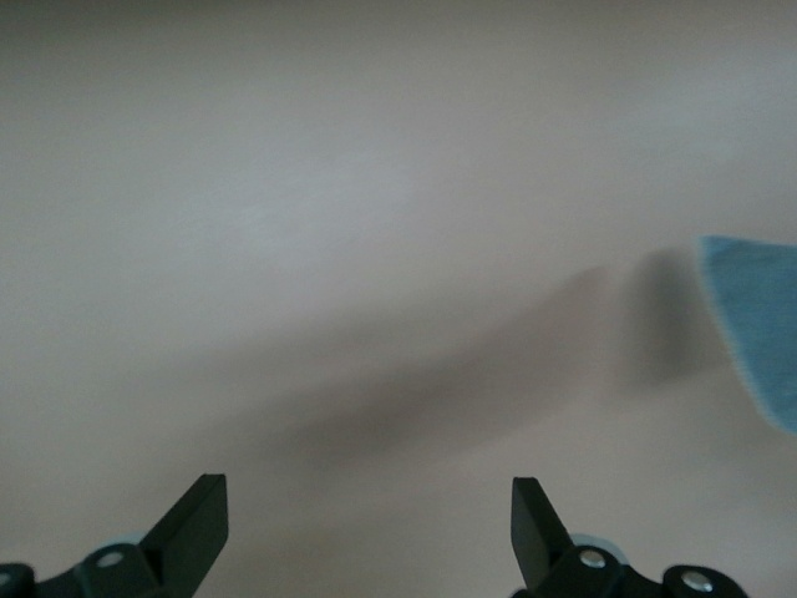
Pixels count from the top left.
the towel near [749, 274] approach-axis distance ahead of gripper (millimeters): 268
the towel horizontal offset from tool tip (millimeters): right 318
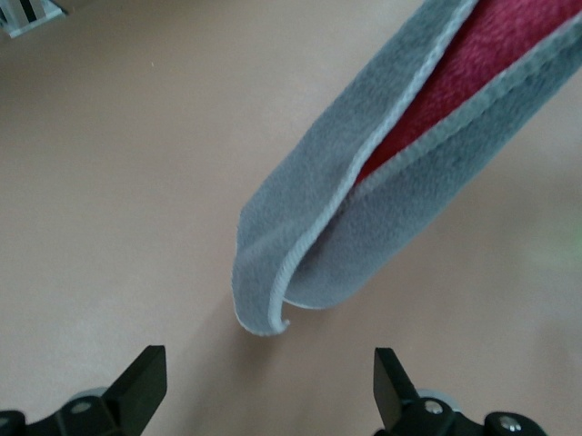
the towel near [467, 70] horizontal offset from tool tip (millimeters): right 67
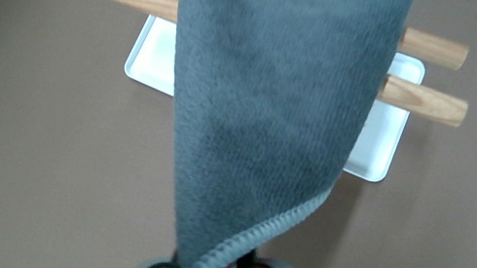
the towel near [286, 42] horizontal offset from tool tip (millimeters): right 29
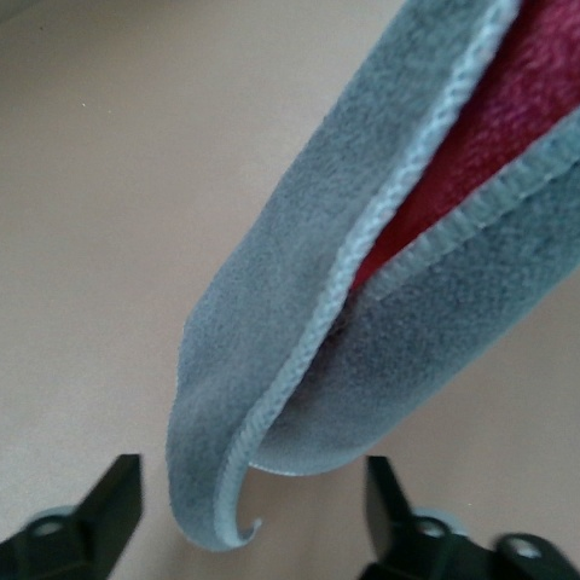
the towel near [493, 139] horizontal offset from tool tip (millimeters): right 47
